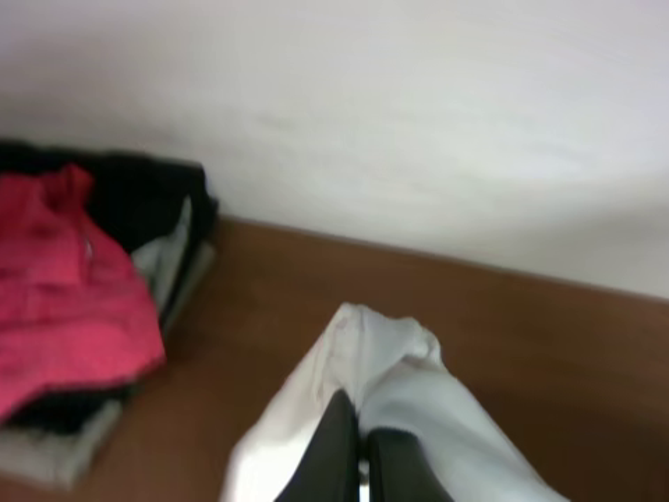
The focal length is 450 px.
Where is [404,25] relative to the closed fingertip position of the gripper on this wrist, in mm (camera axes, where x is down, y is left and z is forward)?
(-200, -46, 236)

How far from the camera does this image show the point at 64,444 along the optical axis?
419 mm

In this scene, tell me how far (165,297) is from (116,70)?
22.6 cm

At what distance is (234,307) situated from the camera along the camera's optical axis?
0.527 metres

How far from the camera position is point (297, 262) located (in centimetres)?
56.0

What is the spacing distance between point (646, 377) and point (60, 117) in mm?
712

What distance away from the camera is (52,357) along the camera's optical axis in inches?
15.73

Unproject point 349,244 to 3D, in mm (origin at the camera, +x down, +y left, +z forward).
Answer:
(-8, -20, 574)

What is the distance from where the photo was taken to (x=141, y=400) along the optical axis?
1.544 feet

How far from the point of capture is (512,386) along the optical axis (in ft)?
1.570

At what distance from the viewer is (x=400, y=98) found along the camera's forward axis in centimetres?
38.4

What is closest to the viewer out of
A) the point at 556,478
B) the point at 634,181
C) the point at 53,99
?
the point at 634,181

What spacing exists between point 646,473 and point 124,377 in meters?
0.516

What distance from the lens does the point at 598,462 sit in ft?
1.431

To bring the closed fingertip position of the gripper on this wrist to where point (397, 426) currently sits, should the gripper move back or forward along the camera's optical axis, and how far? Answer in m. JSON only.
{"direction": "back", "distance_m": 0.020}

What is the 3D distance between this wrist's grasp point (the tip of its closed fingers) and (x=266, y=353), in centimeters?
41.9

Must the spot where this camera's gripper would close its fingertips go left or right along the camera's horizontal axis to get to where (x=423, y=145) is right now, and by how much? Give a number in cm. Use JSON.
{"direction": "right", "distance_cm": 7.8}

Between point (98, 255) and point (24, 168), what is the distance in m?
0.149

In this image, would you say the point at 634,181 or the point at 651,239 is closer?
the point at 634,181

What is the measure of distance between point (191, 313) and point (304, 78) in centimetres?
28.8

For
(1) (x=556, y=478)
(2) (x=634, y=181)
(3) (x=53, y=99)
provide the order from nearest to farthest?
1. (2) (x=634, y=181)
2. (1) (x=556, y=478)
3. (3) (x=53, y=99)

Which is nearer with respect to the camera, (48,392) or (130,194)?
(48,392)

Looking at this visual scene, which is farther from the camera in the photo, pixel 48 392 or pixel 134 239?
pixel 134 239

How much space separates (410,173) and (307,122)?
114mm

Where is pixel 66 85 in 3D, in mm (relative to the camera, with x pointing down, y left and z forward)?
(-165, 266, 470)

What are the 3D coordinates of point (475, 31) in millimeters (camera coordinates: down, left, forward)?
(-159, -103, 320)

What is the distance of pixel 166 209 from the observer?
515 millimetres
